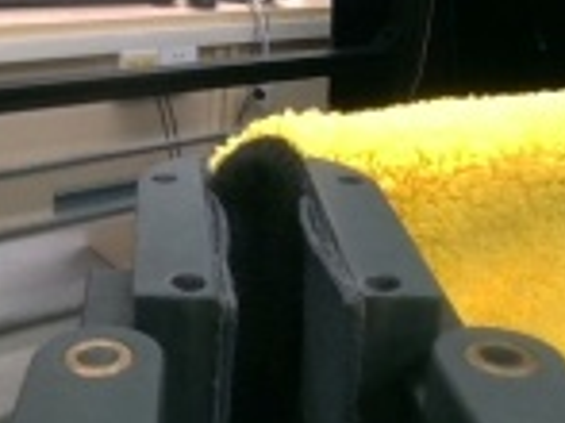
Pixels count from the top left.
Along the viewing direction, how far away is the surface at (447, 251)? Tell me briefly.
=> Its depth is about 13 centimeters.
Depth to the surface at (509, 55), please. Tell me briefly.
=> Depth: 157 centimeters.
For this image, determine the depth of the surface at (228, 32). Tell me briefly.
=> Estimated at 165 centimeters.
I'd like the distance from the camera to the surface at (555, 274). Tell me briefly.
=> It's 16 centimeters away.
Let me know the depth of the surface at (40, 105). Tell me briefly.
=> Depth: 111 centimeters.
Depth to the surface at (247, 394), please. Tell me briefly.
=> Roughly 10 centimeters from the viewpoint.
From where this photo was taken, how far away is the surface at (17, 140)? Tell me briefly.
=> 147 centimeters or so.
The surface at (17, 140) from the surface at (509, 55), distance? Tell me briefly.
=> I get 91 centimeters.
